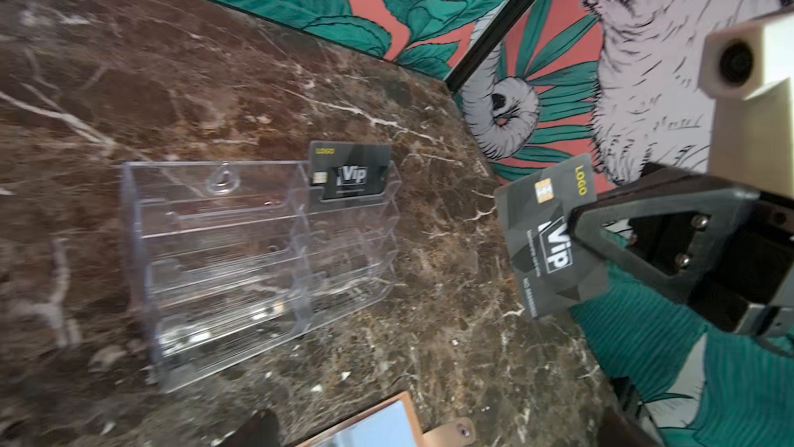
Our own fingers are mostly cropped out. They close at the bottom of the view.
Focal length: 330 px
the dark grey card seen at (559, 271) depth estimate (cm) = 19
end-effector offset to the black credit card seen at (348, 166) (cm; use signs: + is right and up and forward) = [-8, 1, 22]
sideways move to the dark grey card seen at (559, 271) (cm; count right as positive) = 7
